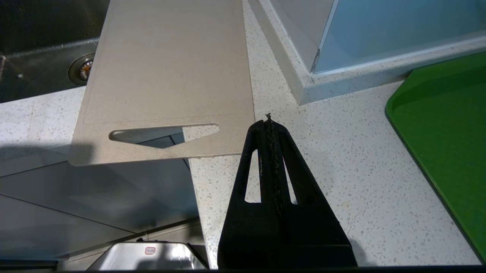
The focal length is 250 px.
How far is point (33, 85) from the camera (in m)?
0.65
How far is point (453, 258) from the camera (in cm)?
27.1
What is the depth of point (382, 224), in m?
0.29
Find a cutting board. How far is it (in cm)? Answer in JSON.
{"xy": [166, 68], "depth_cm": 39.0}
